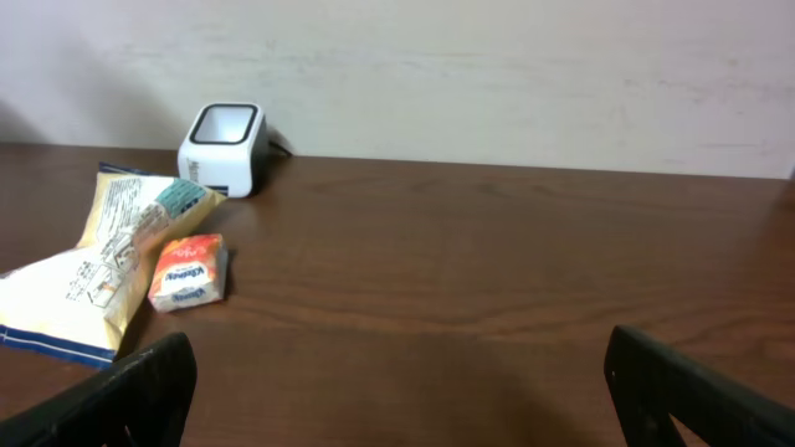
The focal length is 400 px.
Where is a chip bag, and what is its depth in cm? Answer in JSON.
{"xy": [72, 296], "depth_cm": 28.1}
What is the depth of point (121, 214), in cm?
37.0
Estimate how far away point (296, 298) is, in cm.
34.8
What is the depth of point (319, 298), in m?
0.349
